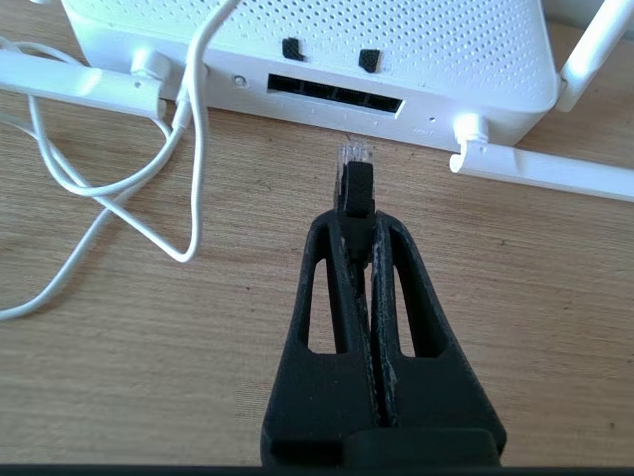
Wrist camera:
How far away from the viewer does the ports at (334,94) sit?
about 171 mm
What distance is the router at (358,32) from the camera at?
about 164 mm
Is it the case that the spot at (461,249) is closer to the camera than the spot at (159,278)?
no
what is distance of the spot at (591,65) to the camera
about 181 mm
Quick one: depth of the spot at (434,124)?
about 176 mm
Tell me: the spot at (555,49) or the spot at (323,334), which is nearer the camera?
the spot at (323,334)
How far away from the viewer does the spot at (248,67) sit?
about 158 mm
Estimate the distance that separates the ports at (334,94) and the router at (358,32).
about 24 mm
